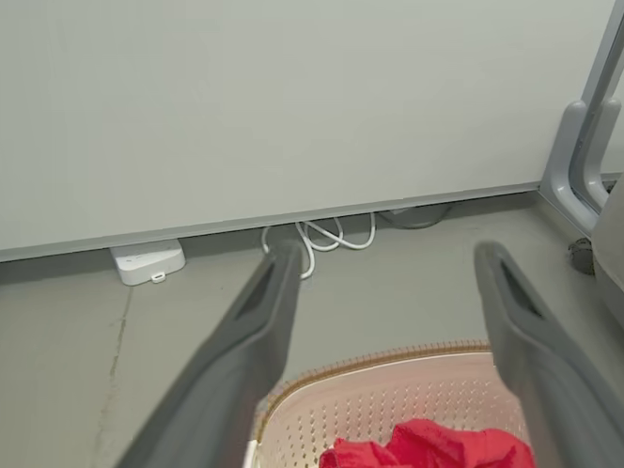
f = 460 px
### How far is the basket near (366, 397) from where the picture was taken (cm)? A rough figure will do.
Approximately 47 cm.

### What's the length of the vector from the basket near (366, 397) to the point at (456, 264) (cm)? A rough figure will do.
They're about 36 cm apart.

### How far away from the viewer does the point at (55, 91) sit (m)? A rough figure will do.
Depth: 0.58 m.

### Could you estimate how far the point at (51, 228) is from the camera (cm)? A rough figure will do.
I'd say 69 cm.

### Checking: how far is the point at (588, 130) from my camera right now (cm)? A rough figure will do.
The point at (588, 130) sits about 75 cm away.

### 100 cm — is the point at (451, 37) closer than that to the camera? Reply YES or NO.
YES

